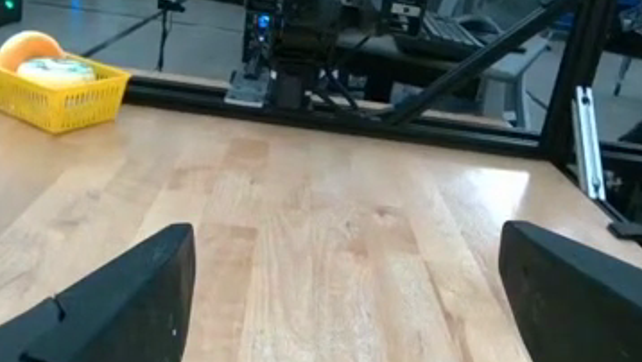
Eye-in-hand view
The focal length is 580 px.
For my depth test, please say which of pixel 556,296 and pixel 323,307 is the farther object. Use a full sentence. Out of pixel 556,296 and pixel 323,307, the one further from the camera is pixel 323,307.
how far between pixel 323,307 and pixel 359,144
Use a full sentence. The segment joining pixel 323,307 and pixel 359,144 has a length of 13.8 inches.
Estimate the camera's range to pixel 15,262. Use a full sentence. In this image, the depth of pixel 15,262 is roughly 15.5 inches.
